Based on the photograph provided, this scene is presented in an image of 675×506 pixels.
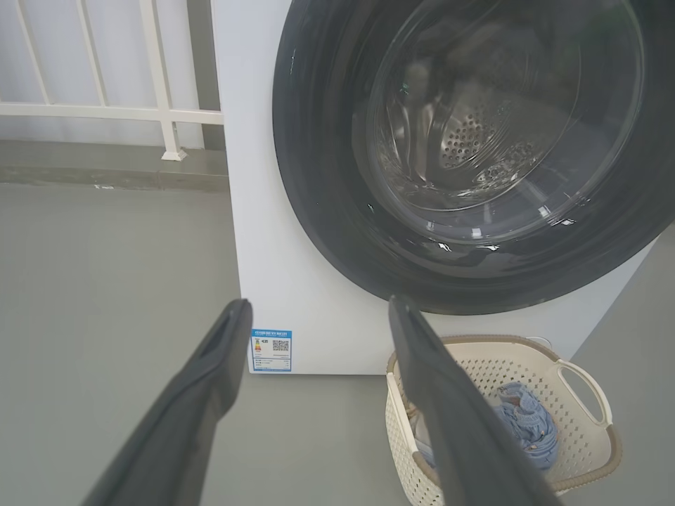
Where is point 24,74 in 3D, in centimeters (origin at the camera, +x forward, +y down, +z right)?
(87.5, -48.9, -85.3)

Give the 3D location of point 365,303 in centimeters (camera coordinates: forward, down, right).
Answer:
(50.1, 7.3, 3.9)

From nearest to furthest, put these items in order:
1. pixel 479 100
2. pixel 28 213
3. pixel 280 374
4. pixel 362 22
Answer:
pixel 362 22 < pixel 479 100 < pixel 280 374 < pixel 28 213

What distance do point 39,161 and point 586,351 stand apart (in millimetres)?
1511

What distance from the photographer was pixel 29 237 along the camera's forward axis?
2.796ft

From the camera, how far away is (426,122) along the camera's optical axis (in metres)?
0.406

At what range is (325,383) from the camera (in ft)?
2.002

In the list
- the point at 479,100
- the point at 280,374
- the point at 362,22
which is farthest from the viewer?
the point at 280,374

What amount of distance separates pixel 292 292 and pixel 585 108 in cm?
41.5

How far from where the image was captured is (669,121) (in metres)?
0.348

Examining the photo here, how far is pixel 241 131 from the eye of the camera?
1.156 feet

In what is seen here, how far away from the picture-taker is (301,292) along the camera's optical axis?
480mm

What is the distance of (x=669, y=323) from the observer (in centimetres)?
81.2

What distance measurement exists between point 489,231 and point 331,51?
0.302 m

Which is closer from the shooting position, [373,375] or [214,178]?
[373,375]

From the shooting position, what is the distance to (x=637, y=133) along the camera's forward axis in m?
0.364

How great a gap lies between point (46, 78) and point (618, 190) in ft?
4.231

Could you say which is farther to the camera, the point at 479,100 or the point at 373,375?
the point at 373,375

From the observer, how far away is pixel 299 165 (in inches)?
13.81

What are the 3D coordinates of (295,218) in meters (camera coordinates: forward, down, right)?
(0.409, -0.040, -0.050)

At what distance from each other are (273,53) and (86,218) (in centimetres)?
90.1

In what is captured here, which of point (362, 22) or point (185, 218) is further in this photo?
point (185, 218)

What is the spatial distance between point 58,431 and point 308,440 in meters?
0.376
